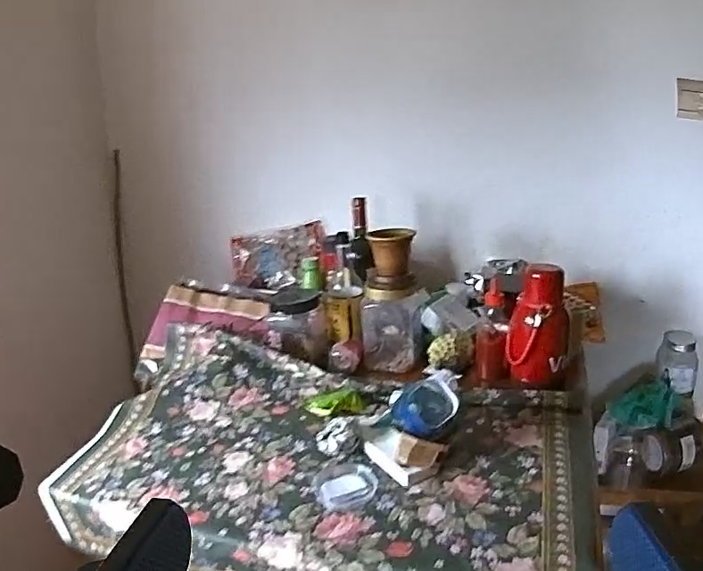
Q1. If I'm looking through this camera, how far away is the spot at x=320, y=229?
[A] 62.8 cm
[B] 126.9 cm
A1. B

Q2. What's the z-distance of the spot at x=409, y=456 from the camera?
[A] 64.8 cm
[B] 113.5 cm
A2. A

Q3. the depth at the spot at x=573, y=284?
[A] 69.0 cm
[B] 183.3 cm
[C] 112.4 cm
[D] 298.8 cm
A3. C

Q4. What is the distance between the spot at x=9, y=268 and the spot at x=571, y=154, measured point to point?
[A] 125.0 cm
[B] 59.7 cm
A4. A

